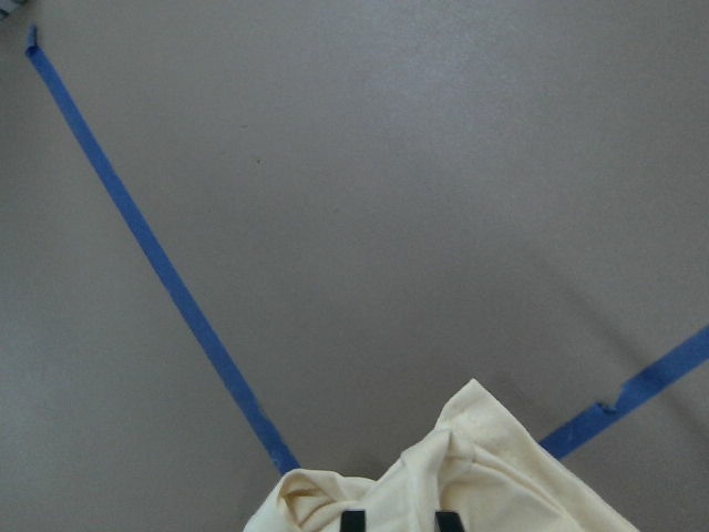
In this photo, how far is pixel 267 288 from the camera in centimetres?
24.9

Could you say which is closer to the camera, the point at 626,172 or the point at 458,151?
the point at 626,172

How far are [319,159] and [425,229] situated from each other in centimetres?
6.4

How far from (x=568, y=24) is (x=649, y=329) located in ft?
0.44

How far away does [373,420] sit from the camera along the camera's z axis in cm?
22.5

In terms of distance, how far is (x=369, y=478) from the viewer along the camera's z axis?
0.731 feet

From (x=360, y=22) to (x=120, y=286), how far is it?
0.603 feet

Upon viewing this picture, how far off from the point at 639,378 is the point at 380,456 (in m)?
0.11

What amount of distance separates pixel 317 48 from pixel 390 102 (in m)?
0.05

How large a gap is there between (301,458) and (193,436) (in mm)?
57

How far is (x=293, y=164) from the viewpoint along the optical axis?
253 millimetres

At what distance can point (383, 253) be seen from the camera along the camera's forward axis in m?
0.23

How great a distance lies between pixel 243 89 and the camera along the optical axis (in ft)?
0.88

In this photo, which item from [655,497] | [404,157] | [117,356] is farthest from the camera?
[117,356]

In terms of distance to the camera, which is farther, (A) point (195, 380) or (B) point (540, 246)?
(A) point (195, 380)

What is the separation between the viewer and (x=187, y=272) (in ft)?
0.86

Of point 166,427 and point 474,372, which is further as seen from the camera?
point 166,427

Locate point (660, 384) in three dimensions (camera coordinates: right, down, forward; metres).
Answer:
(0.117, 0.046, 0.197)

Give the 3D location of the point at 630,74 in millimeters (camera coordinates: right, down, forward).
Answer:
(114, -79, 213)

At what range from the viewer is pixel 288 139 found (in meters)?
0.26

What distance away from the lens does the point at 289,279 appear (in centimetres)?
24.6

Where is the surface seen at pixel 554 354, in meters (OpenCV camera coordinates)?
(0.081, 0.037, 0.208)

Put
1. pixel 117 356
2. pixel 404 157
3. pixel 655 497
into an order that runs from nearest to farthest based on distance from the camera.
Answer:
pixel 655 497 < pixel 404 157 < pixel 117 356
